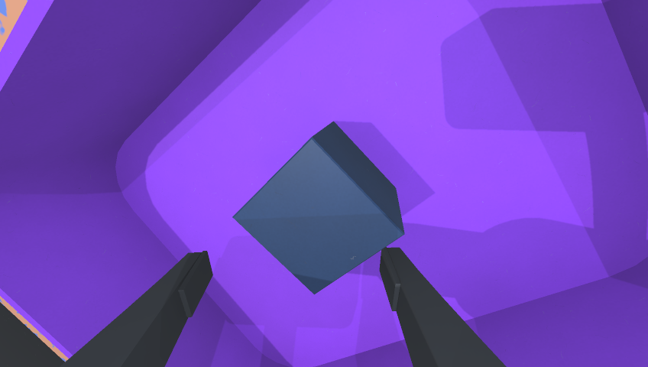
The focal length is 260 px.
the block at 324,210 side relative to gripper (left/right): right
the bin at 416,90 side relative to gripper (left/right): right
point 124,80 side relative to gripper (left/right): left
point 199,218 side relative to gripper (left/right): left
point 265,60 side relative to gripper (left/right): left
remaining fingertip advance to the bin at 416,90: 1.0 inches
